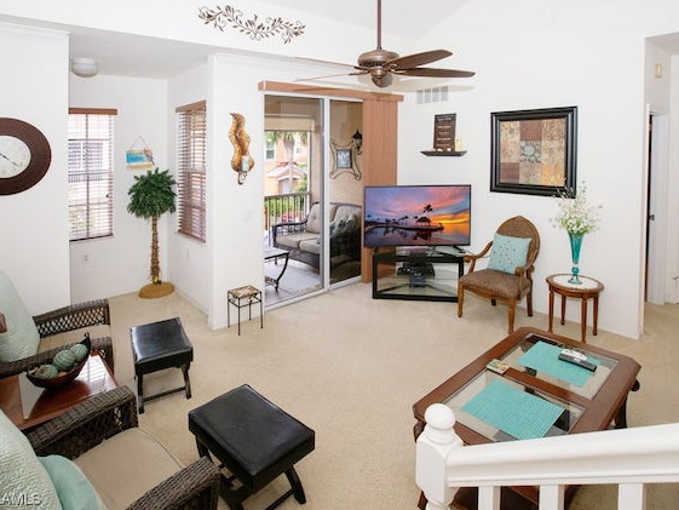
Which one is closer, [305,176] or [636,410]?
[636,410]

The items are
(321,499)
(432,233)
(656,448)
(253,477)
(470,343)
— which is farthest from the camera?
(432,233)

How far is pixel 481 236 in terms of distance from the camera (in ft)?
18.6

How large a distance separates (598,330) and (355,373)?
267 centimetres

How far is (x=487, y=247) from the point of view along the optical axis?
214 inches

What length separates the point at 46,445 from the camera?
207 centimetres

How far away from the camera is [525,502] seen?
2.39 metres

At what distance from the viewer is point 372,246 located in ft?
19.2

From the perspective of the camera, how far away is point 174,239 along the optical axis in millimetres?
6045

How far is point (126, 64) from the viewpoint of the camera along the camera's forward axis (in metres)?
4.90

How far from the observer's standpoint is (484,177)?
5.57m

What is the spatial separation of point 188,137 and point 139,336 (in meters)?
2.86

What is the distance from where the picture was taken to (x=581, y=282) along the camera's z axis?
4.55 meters

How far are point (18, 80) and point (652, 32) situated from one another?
525 centimetres

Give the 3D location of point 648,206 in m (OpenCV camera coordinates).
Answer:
(3.60, -0.56, 5.42)

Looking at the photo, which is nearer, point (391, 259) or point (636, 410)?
point (636, 410)

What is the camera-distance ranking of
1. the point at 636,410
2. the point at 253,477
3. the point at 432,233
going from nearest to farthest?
the point at 253,477, the point at 636,410, the point at 432,233

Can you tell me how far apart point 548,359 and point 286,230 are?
3678 mm

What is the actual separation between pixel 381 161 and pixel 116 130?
3302 millimetres

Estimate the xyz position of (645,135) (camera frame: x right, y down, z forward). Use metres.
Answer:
(2.85, -1.11, 4.32)

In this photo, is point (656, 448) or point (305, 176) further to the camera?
point (305, 176)

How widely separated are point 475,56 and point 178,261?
4377mm

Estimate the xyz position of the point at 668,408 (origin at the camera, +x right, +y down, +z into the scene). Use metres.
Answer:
(2.37, 1.10, 3.34)
